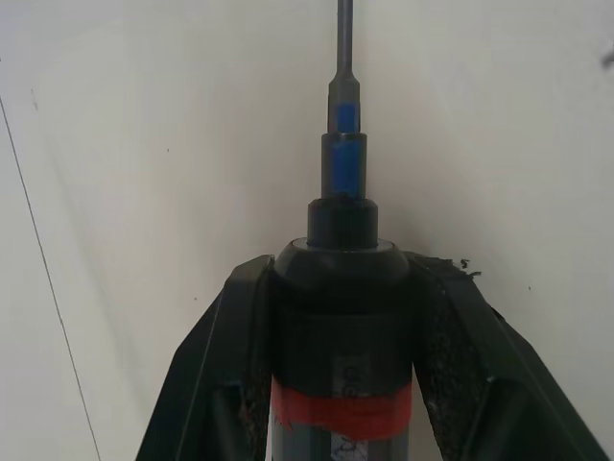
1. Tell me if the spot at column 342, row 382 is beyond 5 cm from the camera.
Yep
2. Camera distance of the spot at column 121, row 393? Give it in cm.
Its depth is about 17.5 cm.
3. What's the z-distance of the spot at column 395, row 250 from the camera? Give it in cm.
Roughly 8.6 cm.
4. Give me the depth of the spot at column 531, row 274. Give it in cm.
Its depth is about 9.4 cm.
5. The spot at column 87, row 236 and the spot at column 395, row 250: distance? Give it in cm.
My estimate is 15.2 cm.
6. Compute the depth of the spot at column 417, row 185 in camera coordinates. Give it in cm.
The camera is 10.2 cm from the spot at column 417, row 185.
